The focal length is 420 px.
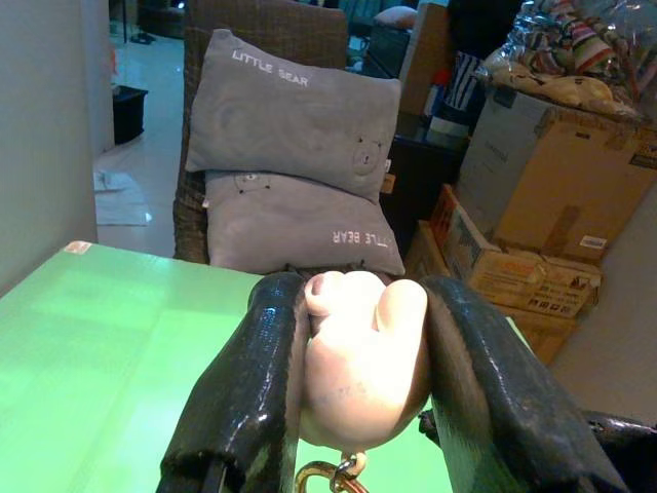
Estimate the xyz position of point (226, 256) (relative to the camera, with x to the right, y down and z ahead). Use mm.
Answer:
(-190, 16, 746)

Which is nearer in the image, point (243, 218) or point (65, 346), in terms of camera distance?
point (65, 346)

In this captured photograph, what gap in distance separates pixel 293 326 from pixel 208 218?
0.765 m

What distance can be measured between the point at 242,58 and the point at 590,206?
83.1 cm

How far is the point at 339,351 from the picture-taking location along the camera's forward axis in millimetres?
80

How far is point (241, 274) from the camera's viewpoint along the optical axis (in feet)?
1.812

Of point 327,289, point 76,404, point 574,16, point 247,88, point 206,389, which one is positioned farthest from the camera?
point 574,16

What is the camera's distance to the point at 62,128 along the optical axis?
1.520ft

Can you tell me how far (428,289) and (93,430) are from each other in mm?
344

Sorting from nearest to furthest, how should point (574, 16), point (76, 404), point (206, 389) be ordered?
point (206, 389) < point (76, 404) < point (574, 16)

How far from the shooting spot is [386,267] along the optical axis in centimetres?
86.0

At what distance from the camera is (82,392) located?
35.2cm

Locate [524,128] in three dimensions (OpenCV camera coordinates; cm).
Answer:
(43.7, -27.1, 95.5)

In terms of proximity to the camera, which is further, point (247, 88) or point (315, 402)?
point (247, 88)

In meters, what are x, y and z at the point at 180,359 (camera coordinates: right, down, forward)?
(-0.149, 0.110, 0.407)

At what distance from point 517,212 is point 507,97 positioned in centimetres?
30.5

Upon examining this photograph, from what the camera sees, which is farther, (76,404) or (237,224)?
(237,224)

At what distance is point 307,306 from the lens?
0.093 meters

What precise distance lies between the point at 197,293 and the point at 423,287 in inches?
17.63

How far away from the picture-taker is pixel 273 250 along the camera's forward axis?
76.8cm

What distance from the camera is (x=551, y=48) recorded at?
0.951 m

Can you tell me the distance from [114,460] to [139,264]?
10.23 inches

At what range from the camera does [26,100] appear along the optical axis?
1.306 feet
